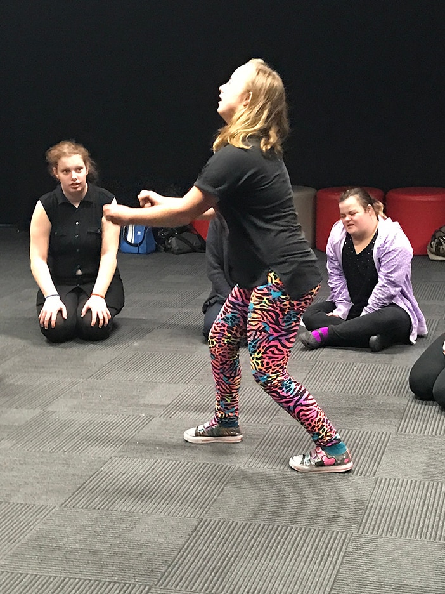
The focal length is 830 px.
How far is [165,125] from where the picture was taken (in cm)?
668

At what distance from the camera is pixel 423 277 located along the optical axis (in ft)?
16.9

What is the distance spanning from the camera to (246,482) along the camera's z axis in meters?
2.49

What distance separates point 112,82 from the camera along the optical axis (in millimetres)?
6691

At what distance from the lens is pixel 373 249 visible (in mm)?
3725

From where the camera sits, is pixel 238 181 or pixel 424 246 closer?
pixel 238 181

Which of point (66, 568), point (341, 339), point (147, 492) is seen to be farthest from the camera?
point (341, 339)

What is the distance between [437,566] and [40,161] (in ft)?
18.6

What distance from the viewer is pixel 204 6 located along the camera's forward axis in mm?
6352

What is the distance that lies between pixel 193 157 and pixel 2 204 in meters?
1.74

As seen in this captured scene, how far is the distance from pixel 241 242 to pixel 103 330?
1.69 m

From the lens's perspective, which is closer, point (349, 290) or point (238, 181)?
point (238, 181)

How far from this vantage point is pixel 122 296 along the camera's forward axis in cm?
420

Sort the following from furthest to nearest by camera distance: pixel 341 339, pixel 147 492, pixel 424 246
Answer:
pixel 424 246, pixel 341 339, pixel 147 492

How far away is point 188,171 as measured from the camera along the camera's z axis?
22.0 ft

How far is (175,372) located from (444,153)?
3547mm

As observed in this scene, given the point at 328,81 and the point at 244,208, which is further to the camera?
the point at 328,81

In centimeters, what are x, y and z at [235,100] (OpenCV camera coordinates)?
(4, -55, 232)

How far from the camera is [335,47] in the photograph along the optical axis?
6164 mm

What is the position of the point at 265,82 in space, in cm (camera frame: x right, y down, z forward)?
(12, -60, 230)

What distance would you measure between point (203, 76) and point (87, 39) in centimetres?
99

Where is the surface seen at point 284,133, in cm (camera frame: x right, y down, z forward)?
(18, -47, 238)

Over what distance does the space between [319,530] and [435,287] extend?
2945mm
